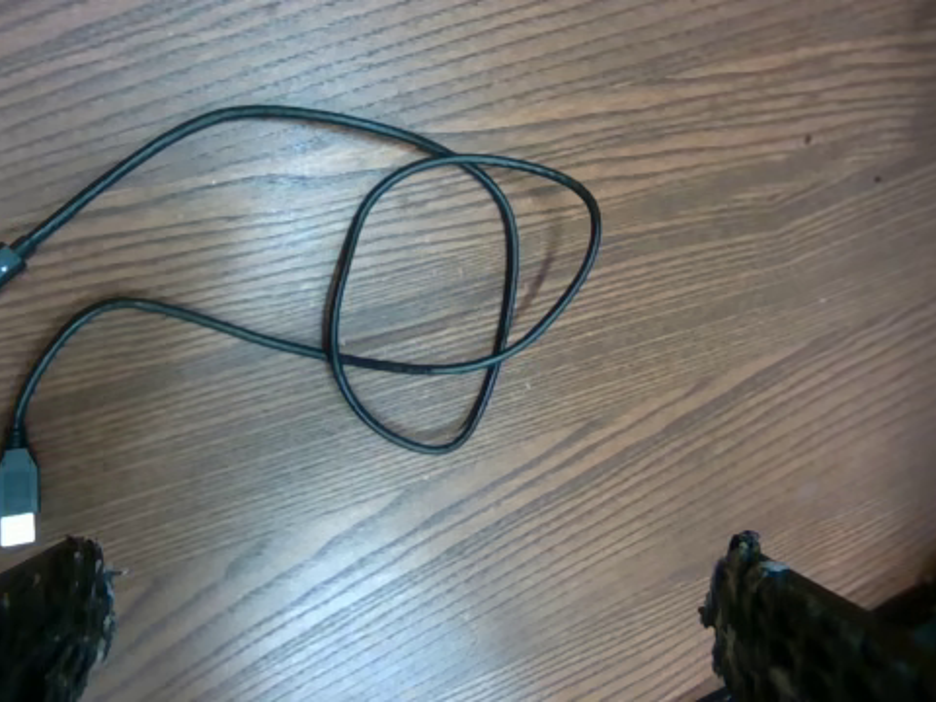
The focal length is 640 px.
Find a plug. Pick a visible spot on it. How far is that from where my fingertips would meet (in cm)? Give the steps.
Where the fingertips would meet: pixel (411, 576), depth ≈ 9.5 cm
Plug: pixel (18, 468), depth ≈ 24.9 cm
Ahead = object depth - fingertip depth = 24.9 - 9.5 = 15.4 cm
Right of the fingertips ≈ -15.7 cm
Down from the fingertips ≈ 1.3 cm
Total distance = √(ahead² + right² + down²) = √(15.4² + (-15.7)² + 1.3²) = 22.0 cm
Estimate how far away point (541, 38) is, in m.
0.295
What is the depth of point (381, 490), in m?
0.308
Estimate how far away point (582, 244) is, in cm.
31.9
